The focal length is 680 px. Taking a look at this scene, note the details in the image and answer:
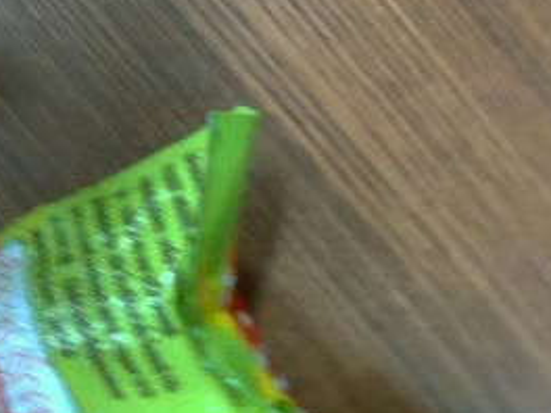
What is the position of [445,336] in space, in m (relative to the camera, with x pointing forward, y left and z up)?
(0.170, -0.041, -0.032)

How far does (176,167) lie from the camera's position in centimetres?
15.7

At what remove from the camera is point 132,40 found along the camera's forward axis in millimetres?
155

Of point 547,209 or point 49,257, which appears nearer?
point 49,257

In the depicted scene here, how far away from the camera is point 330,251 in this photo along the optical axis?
0.540 feet

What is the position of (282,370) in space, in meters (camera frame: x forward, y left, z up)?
(0.166, -0.001, -0.039)

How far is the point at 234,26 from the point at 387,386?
0.095 meters

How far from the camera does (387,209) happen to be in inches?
6.51

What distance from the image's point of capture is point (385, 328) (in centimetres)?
16.8

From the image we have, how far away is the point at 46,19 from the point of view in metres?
0.152

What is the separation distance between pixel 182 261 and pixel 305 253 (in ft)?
0.102

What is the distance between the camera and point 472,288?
0.169 metres

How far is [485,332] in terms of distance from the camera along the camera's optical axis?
171mm

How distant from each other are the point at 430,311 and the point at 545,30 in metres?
0.074

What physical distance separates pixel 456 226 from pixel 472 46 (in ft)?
0.142

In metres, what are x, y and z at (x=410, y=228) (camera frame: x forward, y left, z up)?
(0.166, -0.032, -0.005)

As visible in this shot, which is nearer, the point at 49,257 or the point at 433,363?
the point at 49,257

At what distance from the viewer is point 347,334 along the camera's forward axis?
0.548 feet

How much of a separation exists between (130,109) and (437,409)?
10.4 centimetres
